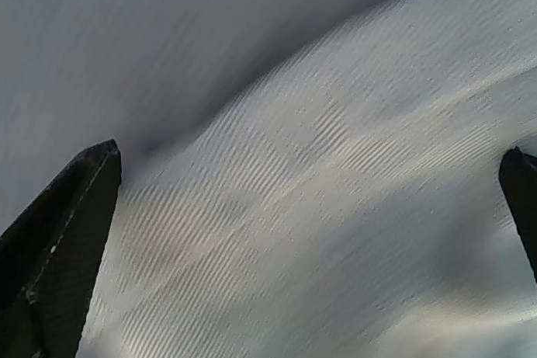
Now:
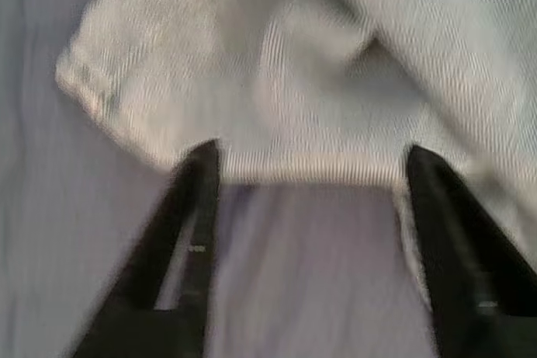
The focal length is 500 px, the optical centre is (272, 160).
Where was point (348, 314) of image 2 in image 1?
out of view
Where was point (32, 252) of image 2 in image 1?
out of view
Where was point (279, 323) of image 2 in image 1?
out of view
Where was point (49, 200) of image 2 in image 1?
out of view
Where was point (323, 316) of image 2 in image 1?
out of view
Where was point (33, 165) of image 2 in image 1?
out of view
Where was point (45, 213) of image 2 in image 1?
out of view
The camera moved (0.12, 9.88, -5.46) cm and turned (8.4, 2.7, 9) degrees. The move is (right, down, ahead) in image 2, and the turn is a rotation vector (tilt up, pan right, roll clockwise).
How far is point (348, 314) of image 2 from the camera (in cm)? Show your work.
Same point in image 1: out of view, so can't triangulate
Estimated depth ≈ 26.0 cm
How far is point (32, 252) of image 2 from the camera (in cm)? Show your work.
Same point in image 1: out of view, so can't triangulate
Estimated depth ≈ 23.1 cm
